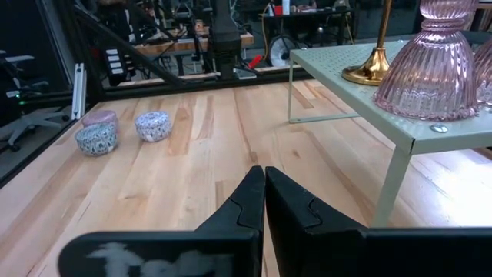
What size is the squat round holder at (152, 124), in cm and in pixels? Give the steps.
Actual size ≈ 5.9 cm
Edge pixels: (137, 130), (170, 122)
Size in the image = √((170 − 137)² + (130 − 122)²) = 34 px
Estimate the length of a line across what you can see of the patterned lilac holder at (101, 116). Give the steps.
Actual size ≈ 6.9 cm
Edge pixels: (84, 116), (118, 121)
Size in the image = √((118 − 84)² + (121 − 116)²) = 34 px
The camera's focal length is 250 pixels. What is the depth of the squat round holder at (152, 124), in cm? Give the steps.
Distance = focal length × actual size / size in the image = 250 × 5.9 / 34 = 43.4 cm
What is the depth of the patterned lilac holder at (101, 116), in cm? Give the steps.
Distance = focal length × actual size / size in the image = 250 × 6.9 / 34 = 50.7 cm
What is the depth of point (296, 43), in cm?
351.2
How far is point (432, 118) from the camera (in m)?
0.17
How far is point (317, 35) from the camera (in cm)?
356.7
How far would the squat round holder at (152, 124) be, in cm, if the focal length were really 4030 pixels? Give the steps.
Distance = focal length × actual size / size in the image = 4030 × 5.9 / 34 = 699.3 cm
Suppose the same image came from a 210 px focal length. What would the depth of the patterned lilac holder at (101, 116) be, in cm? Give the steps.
Distance = focal length × actual size / size in the image = 210 × 6.9 / 34 = 42.6 cm
